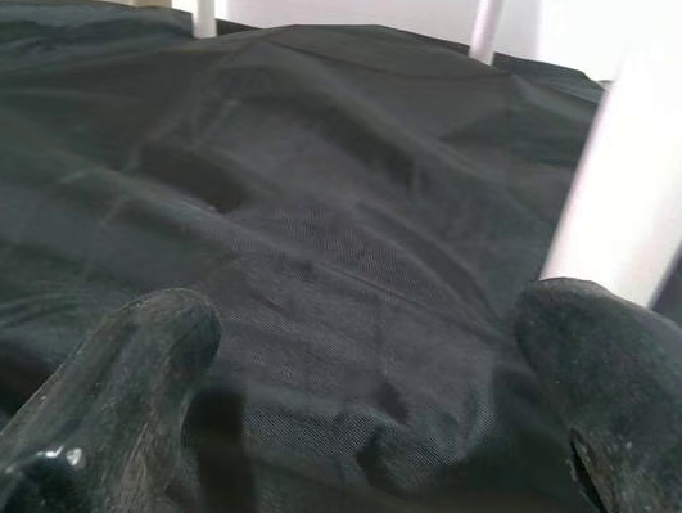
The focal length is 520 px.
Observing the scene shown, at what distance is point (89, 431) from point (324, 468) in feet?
0.257

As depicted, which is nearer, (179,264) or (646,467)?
(646,467)

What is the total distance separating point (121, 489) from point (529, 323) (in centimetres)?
7.3

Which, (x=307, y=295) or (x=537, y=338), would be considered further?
(x=307, y=295)

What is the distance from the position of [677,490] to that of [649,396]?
1.1 centimetres

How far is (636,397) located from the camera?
0.228 ft

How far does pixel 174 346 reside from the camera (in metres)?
0.078

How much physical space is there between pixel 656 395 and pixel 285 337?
0.092 metres

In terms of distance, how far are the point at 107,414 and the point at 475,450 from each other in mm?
89

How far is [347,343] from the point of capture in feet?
0.464

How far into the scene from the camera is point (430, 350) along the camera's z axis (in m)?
0.143

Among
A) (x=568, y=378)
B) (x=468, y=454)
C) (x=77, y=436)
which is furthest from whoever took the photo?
(x=468, y=454)

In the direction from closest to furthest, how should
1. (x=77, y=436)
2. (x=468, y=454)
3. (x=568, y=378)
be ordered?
(x=77, y=436) → (x=568, y=378) → (x=468, y=454)

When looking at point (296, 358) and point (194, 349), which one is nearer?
point (194, 349)

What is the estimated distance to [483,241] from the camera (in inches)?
7.11

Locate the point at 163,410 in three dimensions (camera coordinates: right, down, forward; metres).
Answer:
(-0.025, 0.022, 0.074)

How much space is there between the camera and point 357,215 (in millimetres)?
182

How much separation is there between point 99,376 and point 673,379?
2.86 inches

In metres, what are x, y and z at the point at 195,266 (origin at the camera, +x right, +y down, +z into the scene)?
(-0.044, 0.003, 0.156)

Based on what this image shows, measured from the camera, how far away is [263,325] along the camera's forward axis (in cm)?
14.2

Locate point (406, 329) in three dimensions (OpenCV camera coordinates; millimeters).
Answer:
(18, 20, 147)

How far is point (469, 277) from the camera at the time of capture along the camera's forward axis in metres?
0.166

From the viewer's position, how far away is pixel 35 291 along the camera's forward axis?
144 millimetres
